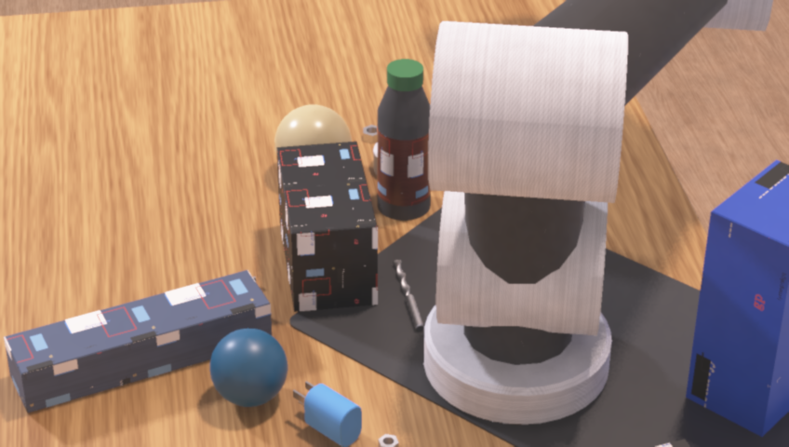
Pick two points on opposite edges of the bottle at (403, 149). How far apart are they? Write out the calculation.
Real span ~ 14.0 cm
Edges: (403, 59), (403, 220)
Apparent span = 220 - 59 = 161 px
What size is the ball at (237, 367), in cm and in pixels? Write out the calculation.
Real span ~ 5.5 cm
Edges: (209, 367), (287, 367)
Apparent span = 287 - 209 = 78 px
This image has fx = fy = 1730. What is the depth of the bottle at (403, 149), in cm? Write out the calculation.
Distance = focal length * real span / apparent span = 1730 * 14.0 / 161 = 150.4 cm
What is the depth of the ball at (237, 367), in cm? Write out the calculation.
Distance = focal length * real span / apparent span = 1730 * 5.5 / 78 = 122.0 cm
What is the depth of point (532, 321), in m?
1.22
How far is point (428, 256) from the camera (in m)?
1.42
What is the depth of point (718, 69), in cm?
349.2
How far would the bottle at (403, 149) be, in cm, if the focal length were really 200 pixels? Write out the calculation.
Distance = focal length * real span / apparent span = 200 * 14.0 / 161 = 17.4 cm
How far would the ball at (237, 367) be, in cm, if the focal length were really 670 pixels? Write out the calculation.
Distance = focal length * real span / apparent span = 670 * 5.5 / 78 = 47.2 cm
